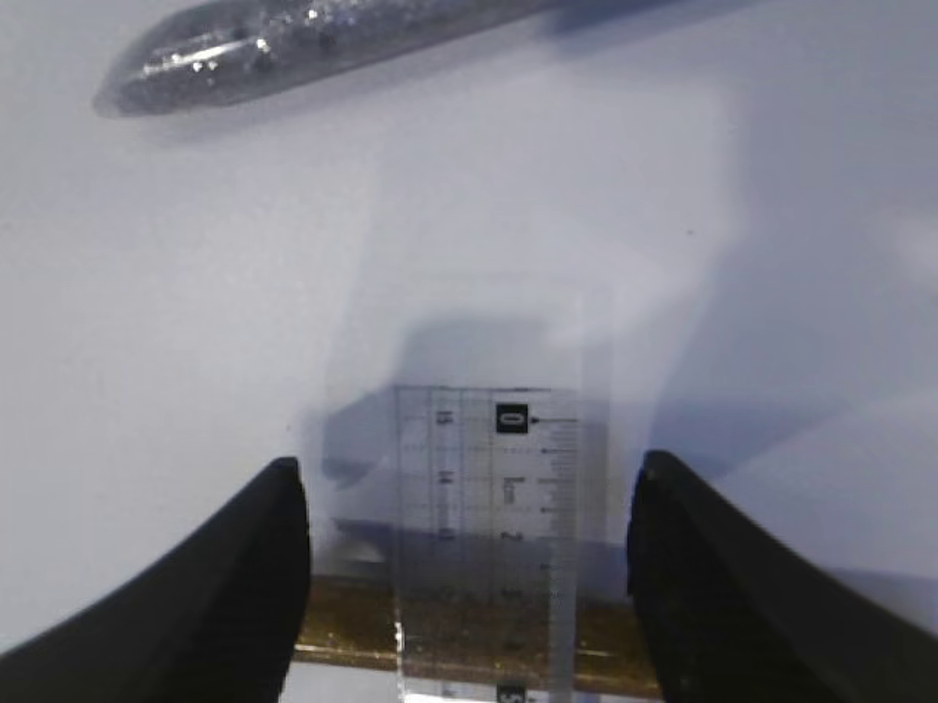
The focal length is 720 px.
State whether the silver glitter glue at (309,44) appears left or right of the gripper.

Left.

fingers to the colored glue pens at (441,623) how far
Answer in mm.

27mm.

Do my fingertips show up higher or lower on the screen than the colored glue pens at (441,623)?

Higher.

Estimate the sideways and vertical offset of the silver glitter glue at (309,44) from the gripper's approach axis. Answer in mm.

22mm left and 67mm up.

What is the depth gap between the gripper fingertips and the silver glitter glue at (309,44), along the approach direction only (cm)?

1.4cm.

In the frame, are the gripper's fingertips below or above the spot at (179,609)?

Above.

